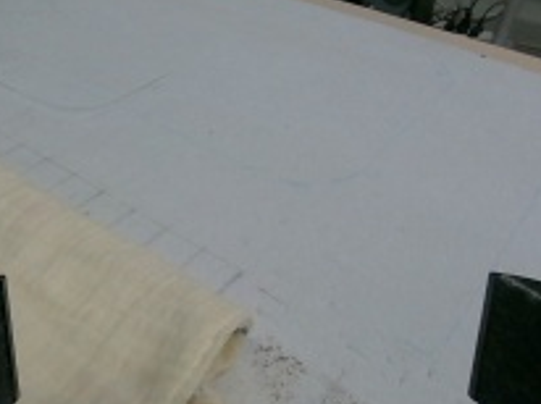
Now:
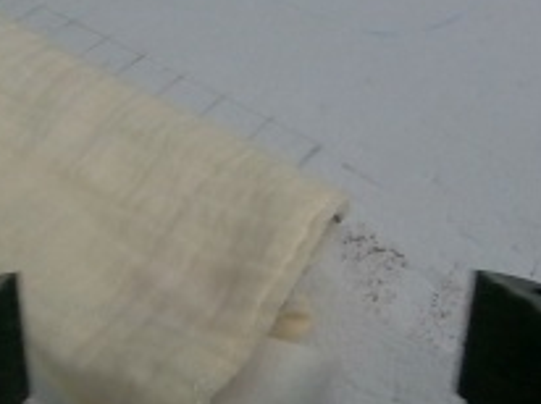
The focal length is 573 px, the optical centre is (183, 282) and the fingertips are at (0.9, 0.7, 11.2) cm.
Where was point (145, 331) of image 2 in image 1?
out of view
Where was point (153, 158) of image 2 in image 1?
[99, 279]
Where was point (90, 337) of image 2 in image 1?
out of view
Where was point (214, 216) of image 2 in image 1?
[143, 327]
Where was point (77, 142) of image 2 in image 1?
[39, 263]
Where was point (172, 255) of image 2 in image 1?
[108, 358]
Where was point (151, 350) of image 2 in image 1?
out of view
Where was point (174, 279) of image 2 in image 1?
[109, 377]
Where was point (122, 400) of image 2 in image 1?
out of view
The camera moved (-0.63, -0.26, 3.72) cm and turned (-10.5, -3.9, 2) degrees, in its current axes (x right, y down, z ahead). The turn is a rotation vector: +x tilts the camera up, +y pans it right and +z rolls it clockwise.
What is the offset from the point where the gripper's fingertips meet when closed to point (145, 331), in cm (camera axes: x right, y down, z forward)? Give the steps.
Same point in image 1: out of view, so can't triangulate
Depth by eye: about 12.2 cm
Right of the camera = (x - centre x) * depth / focal length = (145 - 183) * 12.2 / 573 = -0.8 cm
Down from the camera = (y - centre y) * depth / focal length = (331 - 282) * 12.2 / 573 = 1.0 cm
Offset = (right, down, depth) - fingertips = (-0.8, 1.0, 12.2) - (0.9, 0.7, 11.2) = (-1.7, 0.3, 1.0) cm
Between the fingers? maybe
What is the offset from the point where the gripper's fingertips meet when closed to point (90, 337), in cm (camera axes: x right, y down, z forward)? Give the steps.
Same point in image 1: out of view, so can't triangulate
Depth by eye: about 12.4 cm
Right of the camera = (x - centre x) * depth / focal length = (90 - 183) * 12.4 / 573 = -2.0 cm
Down from the camera = (y - centre y) * depth / focal length = (337 - 282) * 12.4 / 573 = 1.2 cm
Offset = (right, down, depth) - fingertips = (-2.0, 1.2, 12.4) - (0.9, 0.7, 11.2) = (-2.9, 0.5, 1.2) cm
Between the fingers? maybe
